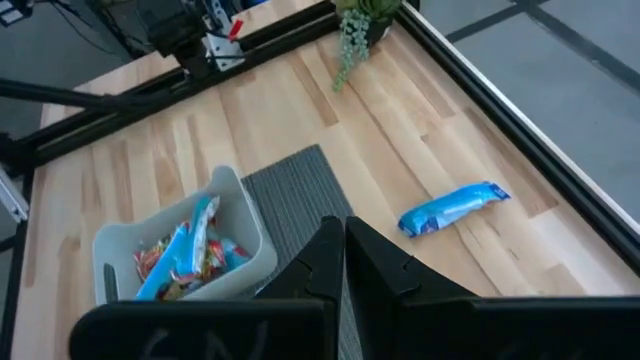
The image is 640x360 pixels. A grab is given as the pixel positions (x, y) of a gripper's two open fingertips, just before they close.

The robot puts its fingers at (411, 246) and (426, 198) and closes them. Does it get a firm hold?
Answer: Yes

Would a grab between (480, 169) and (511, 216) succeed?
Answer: No

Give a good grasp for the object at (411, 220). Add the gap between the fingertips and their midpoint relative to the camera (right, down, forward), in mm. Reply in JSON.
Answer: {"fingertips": [[439, 193], [460, 229]], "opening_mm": 51, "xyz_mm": [159, 40, 395]}

